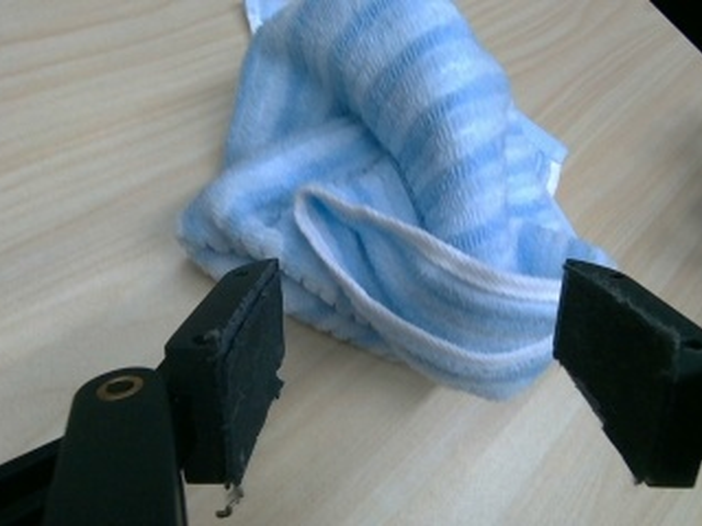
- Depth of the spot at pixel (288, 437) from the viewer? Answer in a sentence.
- That's 0.17 m.
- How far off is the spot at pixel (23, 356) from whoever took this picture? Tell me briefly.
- Estimated at 0.16 m.
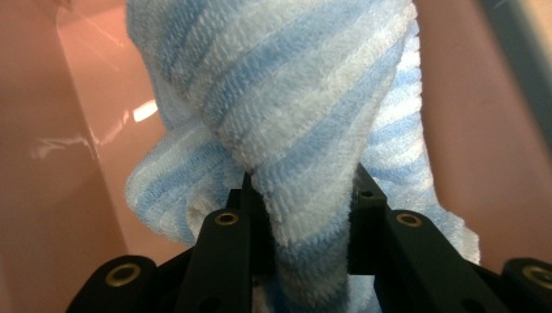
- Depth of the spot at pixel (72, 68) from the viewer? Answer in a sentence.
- That's 0.17 m.
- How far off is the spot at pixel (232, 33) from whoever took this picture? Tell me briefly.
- Estimated at 0.07 m.
